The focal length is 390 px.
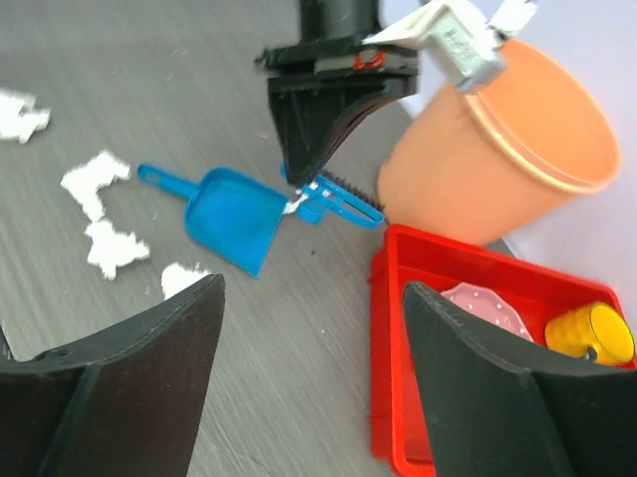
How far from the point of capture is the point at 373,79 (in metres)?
0.238

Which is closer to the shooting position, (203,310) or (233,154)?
(203,310)

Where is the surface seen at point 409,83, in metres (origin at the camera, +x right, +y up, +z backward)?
(0.059, 0.103, -0.258)

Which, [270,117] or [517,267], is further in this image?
[270,117]

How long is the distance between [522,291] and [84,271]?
61.7cm

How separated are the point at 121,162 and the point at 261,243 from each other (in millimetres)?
202

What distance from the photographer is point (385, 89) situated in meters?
0.238

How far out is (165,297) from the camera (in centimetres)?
42.1

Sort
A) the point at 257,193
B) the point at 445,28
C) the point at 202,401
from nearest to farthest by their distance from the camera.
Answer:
the point at 202,401, the point at 445,28, the point at 257,193

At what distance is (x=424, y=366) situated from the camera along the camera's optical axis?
0.120 m

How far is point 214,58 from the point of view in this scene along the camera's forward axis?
2.054 ft

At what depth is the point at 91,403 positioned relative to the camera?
0.208 feet

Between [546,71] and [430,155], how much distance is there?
219mm

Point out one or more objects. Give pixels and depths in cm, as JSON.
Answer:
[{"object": "dustpan", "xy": [235, 214], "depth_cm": 51.0}]

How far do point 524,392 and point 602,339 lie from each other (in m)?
0.631

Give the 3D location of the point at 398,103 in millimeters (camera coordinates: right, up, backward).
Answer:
(153, 263, -759)

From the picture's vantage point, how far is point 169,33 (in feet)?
2.013

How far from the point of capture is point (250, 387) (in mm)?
425
